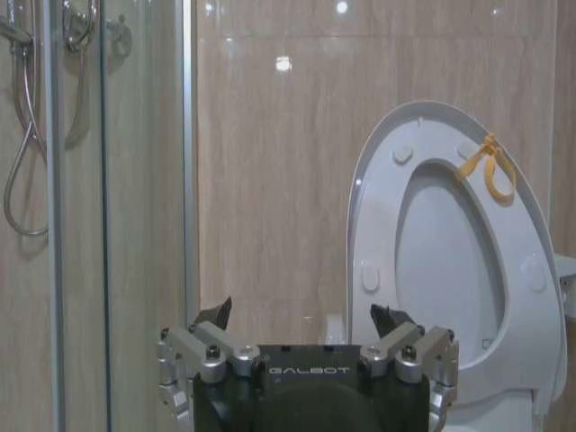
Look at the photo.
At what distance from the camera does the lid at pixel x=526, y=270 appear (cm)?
51.6cm
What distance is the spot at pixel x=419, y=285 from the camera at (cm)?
58.6cm
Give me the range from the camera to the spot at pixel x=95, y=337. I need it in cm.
47.9cm
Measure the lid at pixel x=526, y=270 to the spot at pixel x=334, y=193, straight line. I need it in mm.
469mm
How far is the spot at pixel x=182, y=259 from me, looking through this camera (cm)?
81.8cm
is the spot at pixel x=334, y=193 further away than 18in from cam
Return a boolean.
true
